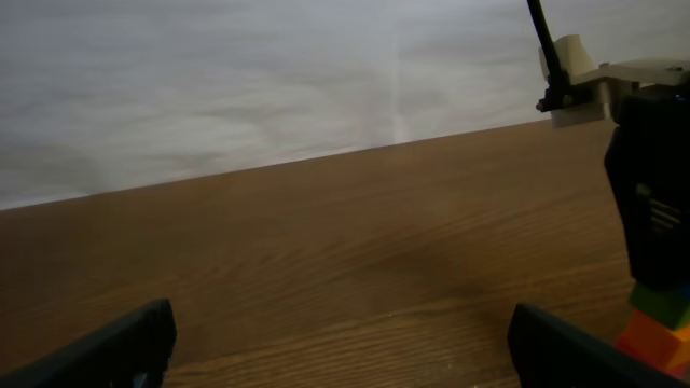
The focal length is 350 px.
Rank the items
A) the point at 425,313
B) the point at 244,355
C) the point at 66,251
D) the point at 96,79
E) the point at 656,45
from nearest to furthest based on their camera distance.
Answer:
the point at 244,355 < the point at 425,313 < the point at 66,251 < the point at 96,79 < the point at 656,45

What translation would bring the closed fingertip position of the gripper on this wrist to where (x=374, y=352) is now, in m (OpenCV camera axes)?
(0.030, 0.093, 0.188)

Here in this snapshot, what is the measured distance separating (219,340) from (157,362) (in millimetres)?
240

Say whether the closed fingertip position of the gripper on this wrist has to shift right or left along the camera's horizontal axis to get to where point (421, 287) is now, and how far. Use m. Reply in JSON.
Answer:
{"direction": "right", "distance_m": 0.082}

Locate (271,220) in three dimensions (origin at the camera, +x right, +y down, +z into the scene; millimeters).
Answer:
(-89, 35, 475)

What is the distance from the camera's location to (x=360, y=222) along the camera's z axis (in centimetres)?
45.4

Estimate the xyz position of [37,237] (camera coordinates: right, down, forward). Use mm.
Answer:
(-421, 60, 486)

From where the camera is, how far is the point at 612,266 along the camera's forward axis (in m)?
0.343

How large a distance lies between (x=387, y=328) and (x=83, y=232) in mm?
447

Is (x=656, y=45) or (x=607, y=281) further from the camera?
(x=656, y=45)

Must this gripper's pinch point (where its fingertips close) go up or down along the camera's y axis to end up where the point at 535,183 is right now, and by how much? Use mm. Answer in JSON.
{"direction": "up", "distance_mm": 52}

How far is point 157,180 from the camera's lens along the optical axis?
0.610 meters

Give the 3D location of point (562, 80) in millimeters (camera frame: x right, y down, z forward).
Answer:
(135, -69, 208)

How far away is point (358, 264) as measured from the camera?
38.3 cm

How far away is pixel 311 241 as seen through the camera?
1.393 feet

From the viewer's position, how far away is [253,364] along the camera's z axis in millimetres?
284

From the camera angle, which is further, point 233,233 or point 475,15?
point 475,15

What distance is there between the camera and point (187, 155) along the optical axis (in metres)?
0.603

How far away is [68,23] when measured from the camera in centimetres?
48.0

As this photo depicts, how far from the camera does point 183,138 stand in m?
0.588

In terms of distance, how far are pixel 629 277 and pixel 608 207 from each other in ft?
0.451

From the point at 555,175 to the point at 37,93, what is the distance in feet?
2.548

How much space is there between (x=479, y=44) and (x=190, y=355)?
0.644 meters

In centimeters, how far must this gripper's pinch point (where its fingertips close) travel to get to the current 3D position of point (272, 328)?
24.2

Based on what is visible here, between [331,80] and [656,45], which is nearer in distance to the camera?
[331,80]

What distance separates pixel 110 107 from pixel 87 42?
9.3 cm

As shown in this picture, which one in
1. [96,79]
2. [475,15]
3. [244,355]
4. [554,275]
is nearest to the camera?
[244,355]
